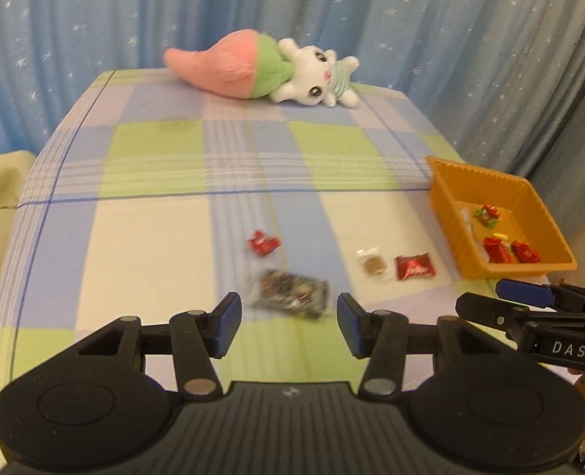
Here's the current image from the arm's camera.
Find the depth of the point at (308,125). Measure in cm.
~52.3 cm
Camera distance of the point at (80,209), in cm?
~31.7 cm
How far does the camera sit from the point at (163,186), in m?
~0.369 m
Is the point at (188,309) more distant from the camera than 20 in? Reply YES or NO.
NO
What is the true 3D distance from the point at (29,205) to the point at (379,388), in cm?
~44.7 cm
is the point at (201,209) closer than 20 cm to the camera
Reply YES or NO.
NO
